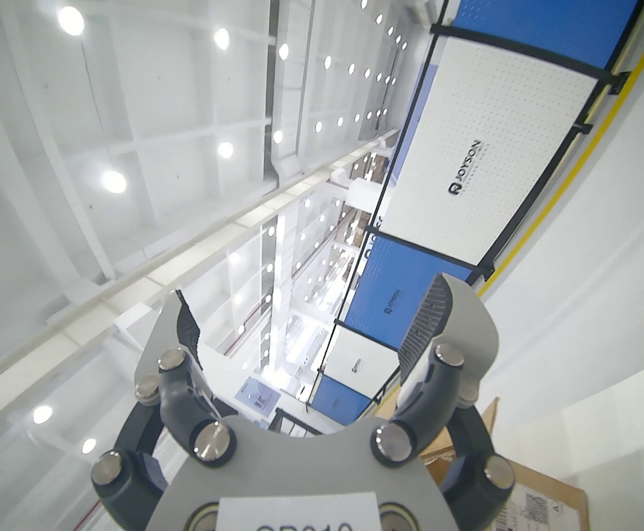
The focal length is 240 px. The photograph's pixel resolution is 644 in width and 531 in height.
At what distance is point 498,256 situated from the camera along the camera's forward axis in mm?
2052

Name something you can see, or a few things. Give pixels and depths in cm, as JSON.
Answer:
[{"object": "box", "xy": [533, 482], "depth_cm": 26.0}]

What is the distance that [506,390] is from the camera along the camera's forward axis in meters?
1.317

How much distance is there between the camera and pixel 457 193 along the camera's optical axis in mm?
1898

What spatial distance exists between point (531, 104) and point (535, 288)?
3.886ft

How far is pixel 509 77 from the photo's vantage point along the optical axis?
4.555 ft

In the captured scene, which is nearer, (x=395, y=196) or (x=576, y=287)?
(x=576, y=287)

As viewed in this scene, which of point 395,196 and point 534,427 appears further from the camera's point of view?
point 395,196

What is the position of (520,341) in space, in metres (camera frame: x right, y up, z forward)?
(1.215, -0.431, 1.373)

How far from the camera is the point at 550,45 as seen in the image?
3.970 feet

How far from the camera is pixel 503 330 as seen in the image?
62.49 inches

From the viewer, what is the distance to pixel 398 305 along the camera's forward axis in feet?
8.873

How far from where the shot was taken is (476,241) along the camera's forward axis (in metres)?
2.026

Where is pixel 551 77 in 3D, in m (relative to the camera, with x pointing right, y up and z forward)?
(1.451, 1.173, 1.292)

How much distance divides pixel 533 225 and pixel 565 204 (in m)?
0.334

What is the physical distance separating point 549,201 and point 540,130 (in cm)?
48.1

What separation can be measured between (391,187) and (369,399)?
308.7 cm

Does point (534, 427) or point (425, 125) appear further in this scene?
point (425, 125)
